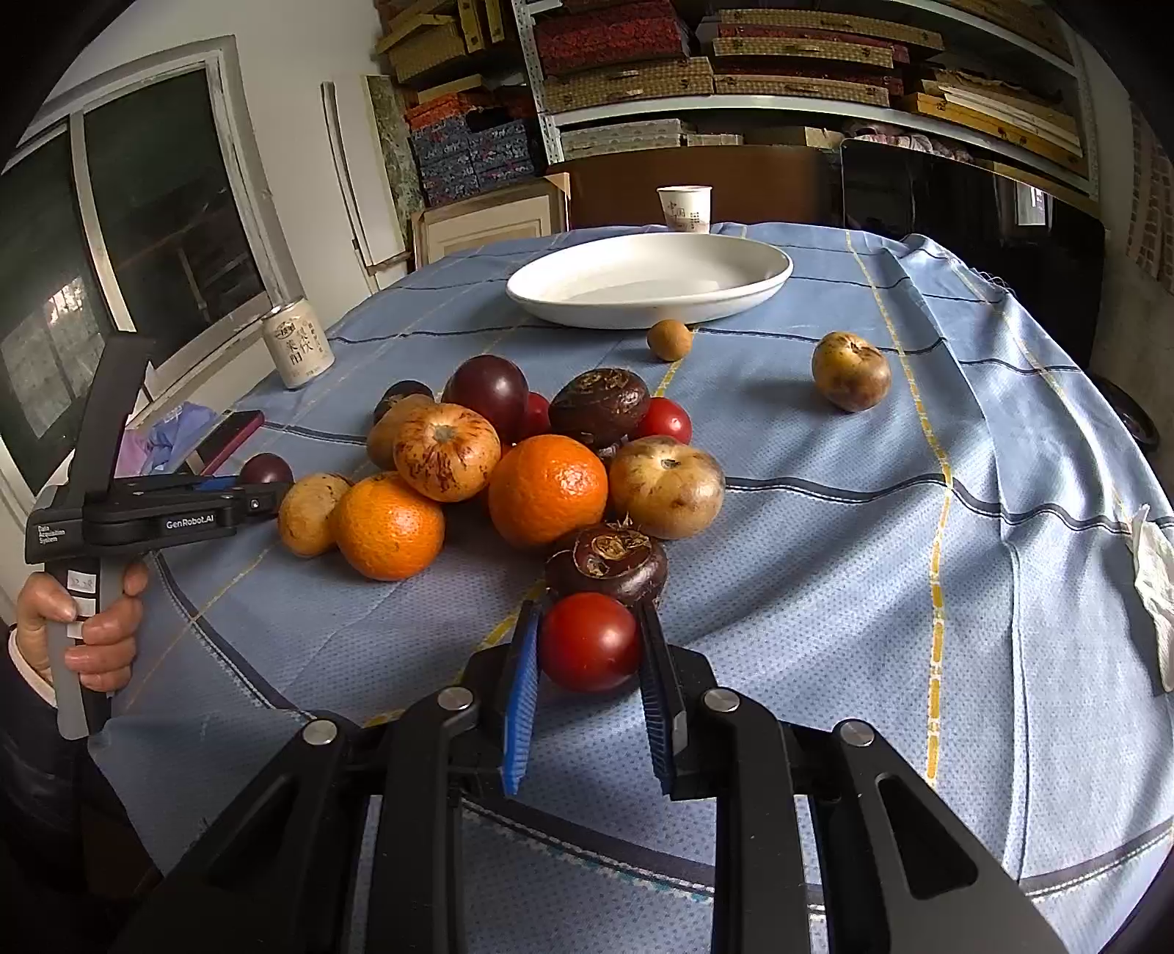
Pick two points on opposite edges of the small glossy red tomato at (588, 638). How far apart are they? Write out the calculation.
Real size ≈ 2.6 cm
Edges: (586, 593), (592, 693)
Apparent size = √((592 − 586)² + (693 − 593)²) = 100 px
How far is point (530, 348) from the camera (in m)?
0.334
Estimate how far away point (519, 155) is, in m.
1.257
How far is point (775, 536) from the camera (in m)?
0.165
